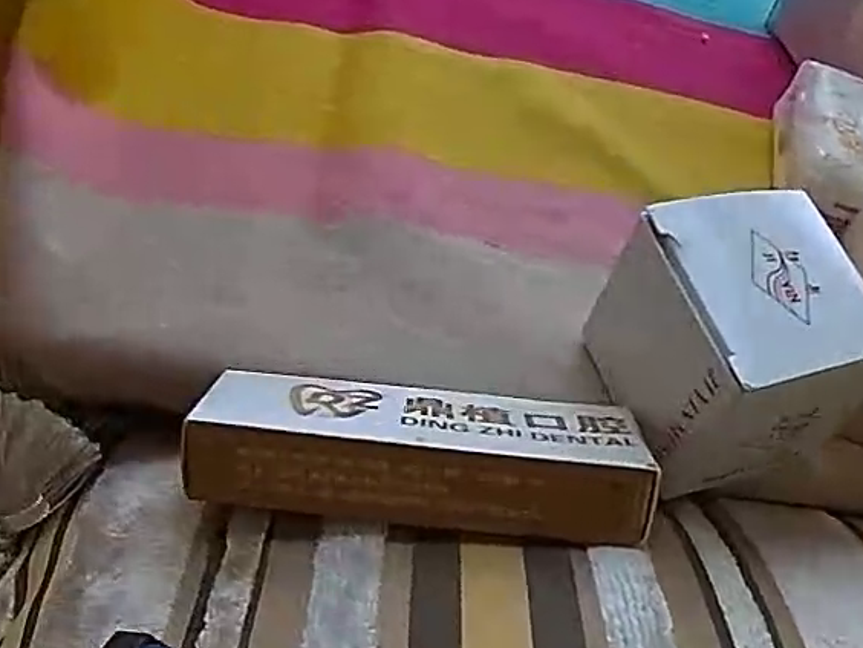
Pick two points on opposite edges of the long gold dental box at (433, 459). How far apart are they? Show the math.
Physical size ≈ 7.8 cm
Endpoints: (181, 434), (659, 482)
Size in the image = √((659 - 181)² + (482 - 434)²) = 480 px
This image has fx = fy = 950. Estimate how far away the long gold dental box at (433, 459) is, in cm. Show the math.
Depth = focal length · physical size / size in the image = 950 · 7.8 / 480 = 15.4 cm
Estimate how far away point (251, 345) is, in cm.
17.5
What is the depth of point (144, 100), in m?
0.195
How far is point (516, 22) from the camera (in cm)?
25.1
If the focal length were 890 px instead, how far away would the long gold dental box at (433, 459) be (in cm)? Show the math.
Depth = focal length · physical size / size in the image = 890 · 7.8 / 480 = 14.5 cm
